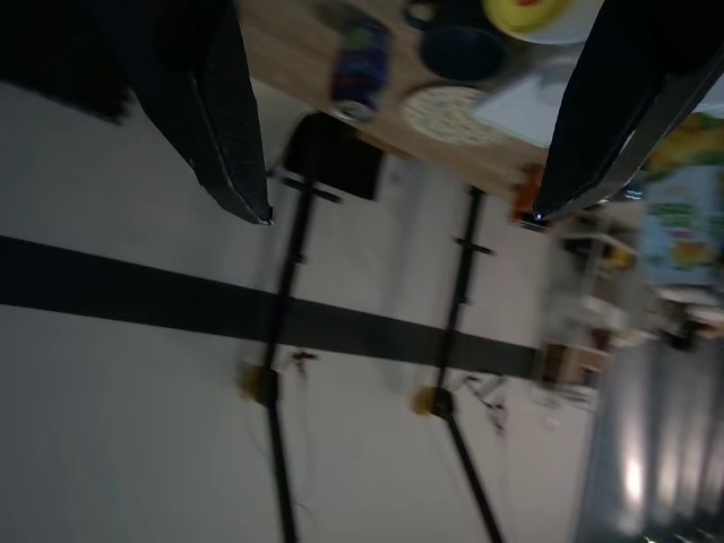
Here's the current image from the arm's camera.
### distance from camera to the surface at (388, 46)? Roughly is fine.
52 centimeters

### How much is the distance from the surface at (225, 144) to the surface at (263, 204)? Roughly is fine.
3 centimeters

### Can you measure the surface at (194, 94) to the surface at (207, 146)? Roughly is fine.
1 centimeter

